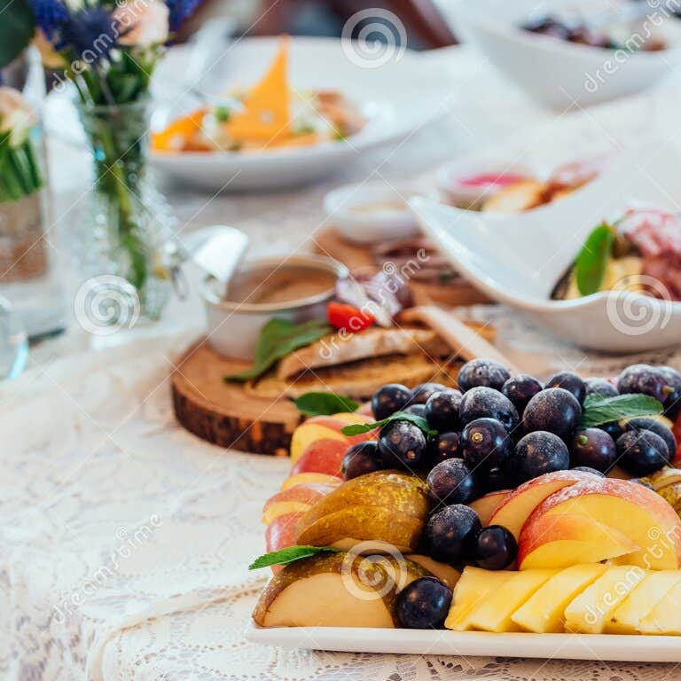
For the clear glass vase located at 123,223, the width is 6 centimeters.
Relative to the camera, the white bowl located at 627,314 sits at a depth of 140 centimeters.
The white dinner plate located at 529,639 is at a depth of 111 centimeters.
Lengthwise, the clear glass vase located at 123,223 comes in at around 15 centimeters.
